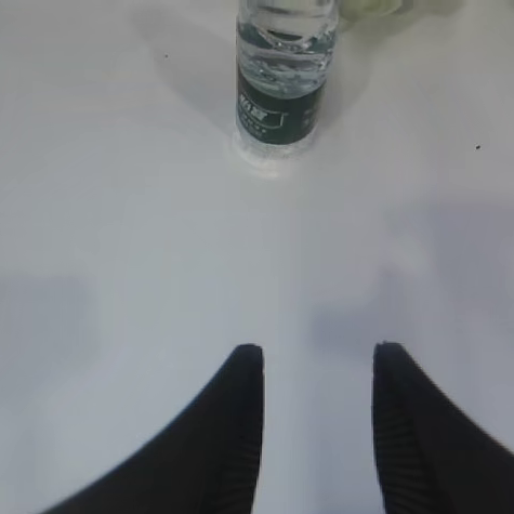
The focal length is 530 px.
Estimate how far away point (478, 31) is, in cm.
47.1
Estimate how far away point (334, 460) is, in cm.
33.3
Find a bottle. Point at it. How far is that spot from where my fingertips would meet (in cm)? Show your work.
Where the fingertips would meet: at (319, 382), depth ≈ 12.0 cm
Bottle: at (286, 37), depth ≈ 28.7 cm
Ahead = object depth − fingertip depth = 28.7 − 12.0 = 16.7 cm
Right of the fingertips ≈ -1.5 cm
Down from the fingertips ≈ -14.2 cm
Straight-line distance = √(ahead² + right² + down²) = √(16.7² + (-1.5)² + (-14.2)²) = 22.0 cm
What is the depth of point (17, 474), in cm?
30.6
